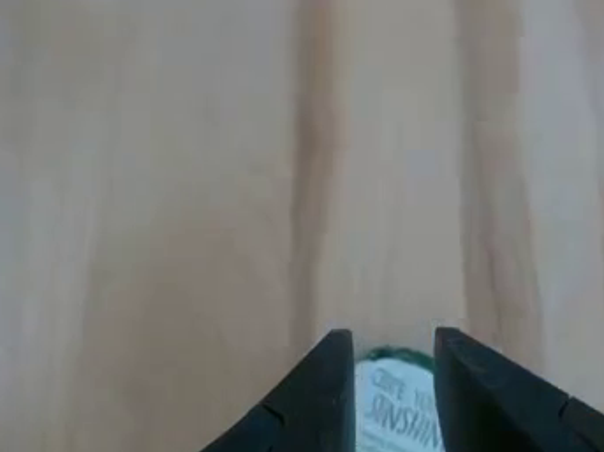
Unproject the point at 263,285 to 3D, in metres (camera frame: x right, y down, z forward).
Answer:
(-0.009, 0.014, 0.134)

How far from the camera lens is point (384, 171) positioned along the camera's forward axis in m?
0.149

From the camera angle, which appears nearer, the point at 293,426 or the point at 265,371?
the point at 293,426

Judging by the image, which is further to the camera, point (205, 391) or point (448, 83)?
point (448, 83)

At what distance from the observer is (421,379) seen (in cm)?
13.0

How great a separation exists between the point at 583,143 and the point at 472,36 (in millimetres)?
46

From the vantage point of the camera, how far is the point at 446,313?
0.142m

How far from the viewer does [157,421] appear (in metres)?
0.122

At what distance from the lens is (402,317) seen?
139 millimetres

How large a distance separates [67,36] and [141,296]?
66 millimetres

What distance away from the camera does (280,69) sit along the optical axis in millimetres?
151

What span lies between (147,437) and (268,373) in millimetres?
29

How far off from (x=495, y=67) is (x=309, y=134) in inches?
2.47

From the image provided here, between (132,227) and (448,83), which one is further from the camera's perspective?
(448,83)

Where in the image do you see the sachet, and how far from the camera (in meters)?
[398, 431], 0.127 meters

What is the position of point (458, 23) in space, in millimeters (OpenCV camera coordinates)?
(46, -60, 167)

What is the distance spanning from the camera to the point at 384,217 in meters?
0.146

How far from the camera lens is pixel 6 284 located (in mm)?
123
